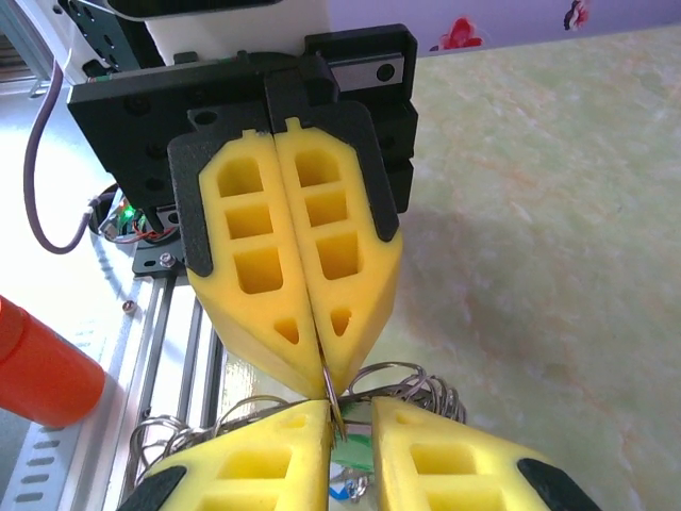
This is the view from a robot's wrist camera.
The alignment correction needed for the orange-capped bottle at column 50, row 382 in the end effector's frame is 19.0 cm left and 11.2 cm down.
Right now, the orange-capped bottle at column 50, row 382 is 25.9 cm from the gripper tips.
